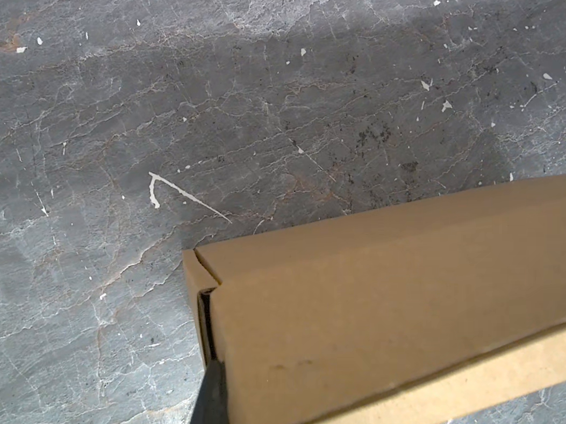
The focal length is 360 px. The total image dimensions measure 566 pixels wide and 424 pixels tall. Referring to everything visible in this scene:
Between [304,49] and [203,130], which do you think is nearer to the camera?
[203,130]

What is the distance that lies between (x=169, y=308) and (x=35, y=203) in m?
0.116

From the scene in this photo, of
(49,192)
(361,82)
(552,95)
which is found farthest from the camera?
(552,95)

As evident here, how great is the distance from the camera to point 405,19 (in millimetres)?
324

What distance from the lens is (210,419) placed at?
0.249 feet

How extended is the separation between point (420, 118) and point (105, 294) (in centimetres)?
28.2

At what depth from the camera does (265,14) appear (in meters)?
0.286

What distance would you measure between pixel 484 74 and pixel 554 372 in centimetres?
30.4

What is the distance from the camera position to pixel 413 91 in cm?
32.1

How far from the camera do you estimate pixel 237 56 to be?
0.278 meters

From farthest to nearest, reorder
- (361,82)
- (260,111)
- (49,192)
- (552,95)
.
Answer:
1. (552,95)
2. (361,82)
3. (260,111)
4. (49,192)

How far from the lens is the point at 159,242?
0.832ft

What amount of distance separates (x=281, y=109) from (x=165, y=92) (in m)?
0.092

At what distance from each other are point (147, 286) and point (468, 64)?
0.325 m

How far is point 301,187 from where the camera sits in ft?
0.942

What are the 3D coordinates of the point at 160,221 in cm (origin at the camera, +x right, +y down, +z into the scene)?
(-9.0, 0.6, 25.5)

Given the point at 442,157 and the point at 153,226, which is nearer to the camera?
the point at 153,226

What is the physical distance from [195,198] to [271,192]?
59 mm

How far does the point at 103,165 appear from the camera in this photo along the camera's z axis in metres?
0.245

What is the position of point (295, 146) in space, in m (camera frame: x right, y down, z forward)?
(0.008, -0.049, 0.287)

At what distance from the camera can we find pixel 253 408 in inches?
3.12

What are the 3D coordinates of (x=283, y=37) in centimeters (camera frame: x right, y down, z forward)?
(-0.1, -13.5, 29.0)

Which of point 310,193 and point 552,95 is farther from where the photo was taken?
point 552,95
